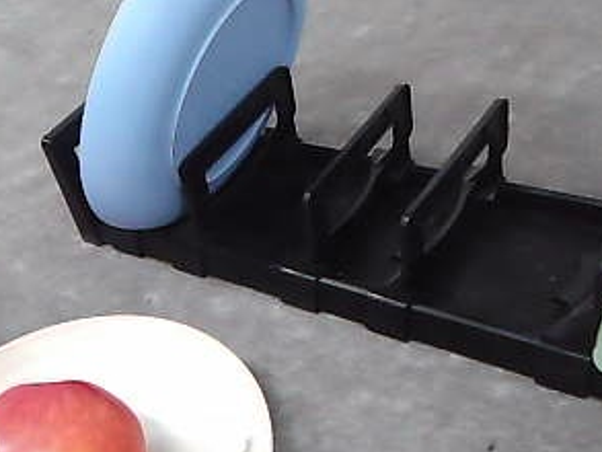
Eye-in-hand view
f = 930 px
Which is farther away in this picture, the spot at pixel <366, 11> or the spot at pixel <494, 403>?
spot at pixel <366, 11>
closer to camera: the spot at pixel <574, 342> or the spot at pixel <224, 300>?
spot at pixel <574, 342>
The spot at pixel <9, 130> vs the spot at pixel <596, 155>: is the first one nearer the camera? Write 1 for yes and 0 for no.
0
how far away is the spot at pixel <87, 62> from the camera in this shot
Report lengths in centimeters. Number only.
77.0
